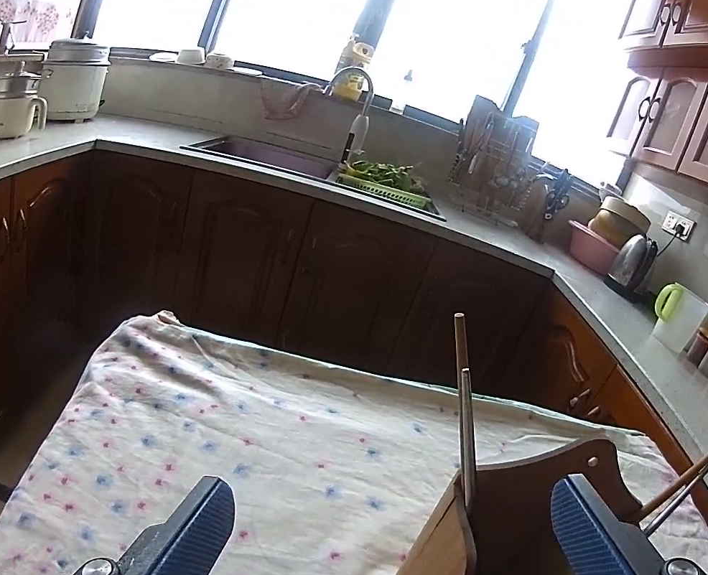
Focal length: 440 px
The spot at pixel (400, 324) lies at roughly four feet from the camera.
The spot at pixel (692, 180) lies at roughly three feet from the camera.
Measured in 3D, the distance from the spot at pixel (270, 516) to the spot at pixel (131, 39) is seven feet.
Between the spot at pixel (131, 39) and the spot at pixel (82, 328), the one more in the foreground is the spot at pixel (82, 328).
Comparing the spot at pixel (270, 516) and the spot at pixel (301, 135), the more distant object is the spot at pixel (301, 135).
The spot at pixel (655, 97) sits four feet from the camera.
Measured point to point, the spot at pixel (400, 324) and the spot at pixel (301, 135) are three feet apart.
